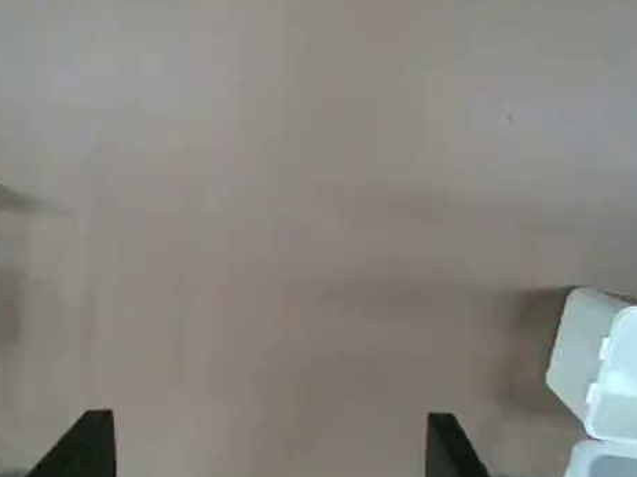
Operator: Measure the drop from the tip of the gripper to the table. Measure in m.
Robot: Approximately 0.457 m.
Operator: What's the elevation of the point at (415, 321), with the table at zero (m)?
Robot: Approximately 0.000 m.
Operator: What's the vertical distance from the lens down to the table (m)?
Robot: Approximately 0.599 m.
